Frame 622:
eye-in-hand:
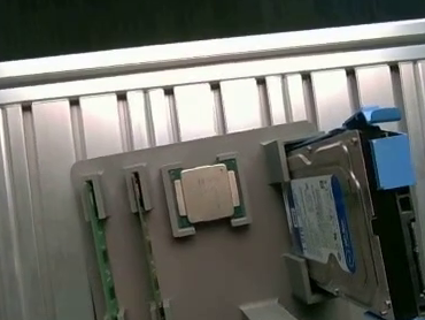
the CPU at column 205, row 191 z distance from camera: 14.2 inches
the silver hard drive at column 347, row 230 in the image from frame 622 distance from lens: 10.5 inches
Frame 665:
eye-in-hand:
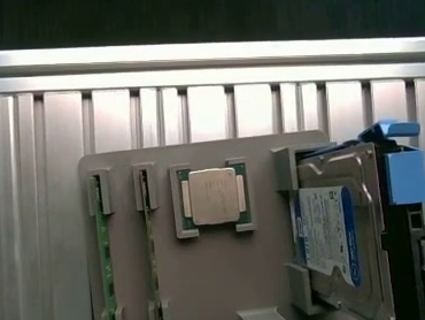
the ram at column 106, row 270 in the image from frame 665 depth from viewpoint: 13.4 inches
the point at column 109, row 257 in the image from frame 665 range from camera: 13.8 inches
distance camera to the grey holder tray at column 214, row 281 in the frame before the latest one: 14.5 inches
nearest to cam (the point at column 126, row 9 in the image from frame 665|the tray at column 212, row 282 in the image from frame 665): the tray at column 212, row 282 in the image from frame 665
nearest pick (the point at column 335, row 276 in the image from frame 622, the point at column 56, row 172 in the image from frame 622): the point at column 335, row 276 in the image from frame 622
